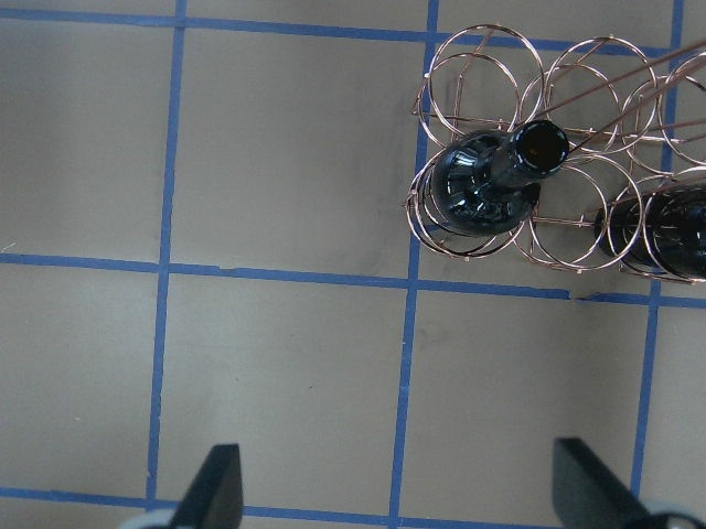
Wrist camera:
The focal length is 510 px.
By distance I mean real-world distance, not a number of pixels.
how far is it the spot at (63, 76) to the spot at (584, 233)
Round it.
0.53 m

For this image, determine the depth of the spot at (63, 76). Round it.
0.49 m

Please tell me the depth of the spot at (20, 50) as seen from the camera. Round it.
0.49 m

Say the depth of the spot at (212, 96). Round it.
0.49 m

From this vantage point, how far off is the spot at (591, 79)? Round it.
0.49 m

What's the 3D distance the spot at (591, 79) to the spot at (212, 96)? Round it.
0.37 m

How far off is the spot at (584, 233) from whoever took this picture? Round it.
0.50 m

